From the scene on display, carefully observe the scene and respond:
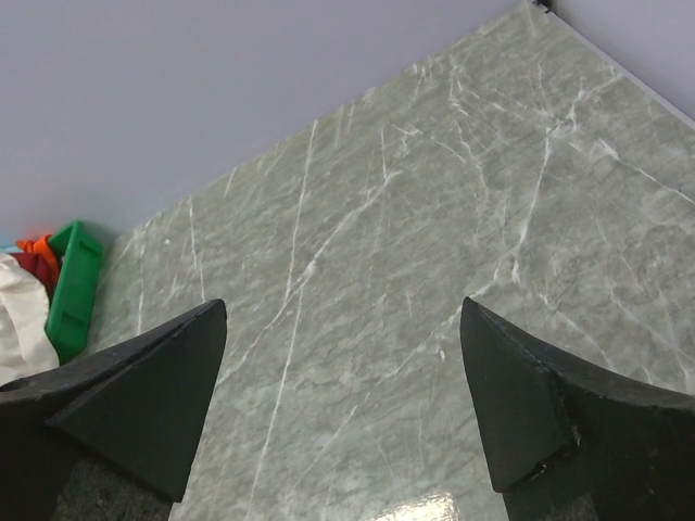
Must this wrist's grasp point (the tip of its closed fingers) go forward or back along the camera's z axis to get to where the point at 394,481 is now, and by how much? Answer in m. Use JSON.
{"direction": "forward", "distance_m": 0.161}

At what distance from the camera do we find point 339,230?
0.483 m

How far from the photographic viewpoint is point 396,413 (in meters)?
0.338

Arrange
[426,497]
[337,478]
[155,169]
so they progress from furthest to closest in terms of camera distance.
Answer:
[155,169], [337,478], [426,497]

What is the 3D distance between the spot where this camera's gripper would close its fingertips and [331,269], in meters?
0.308

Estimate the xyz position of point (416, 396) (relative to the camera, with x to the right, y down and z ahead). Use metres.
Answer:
(0.048, 0.110, 0.338)

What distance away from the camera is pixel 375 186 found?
1.628 ft

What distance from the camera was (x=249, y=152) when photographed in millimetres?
665

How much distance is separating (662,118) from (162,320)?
22.96 inches

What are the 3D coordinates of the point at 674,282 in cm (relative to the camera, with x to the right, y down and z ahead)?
(22.3, 1.7, 29.5)

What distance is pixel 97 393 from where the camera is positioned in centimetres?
7.7

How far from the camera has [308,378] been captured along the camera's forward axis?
394mm

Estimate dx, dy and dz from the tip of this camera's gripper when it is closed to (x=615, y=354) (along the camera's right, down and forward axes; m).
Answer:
(0.182, 0.047, 0.139)

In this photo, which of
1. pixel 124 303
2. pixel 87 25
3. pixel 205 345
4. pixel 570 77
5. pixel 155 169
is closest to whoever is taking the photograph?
pixel 205 345

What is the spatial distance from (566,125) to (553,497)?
413mm

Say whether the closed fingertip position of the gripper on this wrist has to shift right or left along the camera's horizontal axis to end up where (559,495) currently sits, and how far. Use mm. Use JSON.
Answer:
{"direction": "right", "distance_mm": 43}

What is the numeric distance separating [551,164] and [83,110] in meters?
0.596

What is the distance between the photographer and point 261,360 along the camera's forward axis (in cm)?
43.3

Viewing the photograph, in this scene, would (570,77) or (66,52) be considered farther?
(66,52)

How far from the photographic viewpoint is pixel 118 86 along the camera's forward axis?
561mm

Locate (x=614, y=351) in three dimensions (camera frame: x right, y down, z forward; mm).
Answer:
(177, 63, 290)

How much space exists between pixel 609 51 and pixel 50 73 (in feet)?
2.217

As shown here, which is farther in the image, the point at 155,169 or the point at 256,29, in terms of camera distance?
the point at 155,169

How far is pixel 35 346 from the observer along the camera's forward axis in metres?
0.534

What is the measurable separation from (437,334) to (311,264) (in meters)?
0.176

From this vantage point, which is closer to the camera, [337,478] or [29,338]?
[337,478]

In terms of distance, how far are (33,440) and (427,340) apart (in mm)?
319
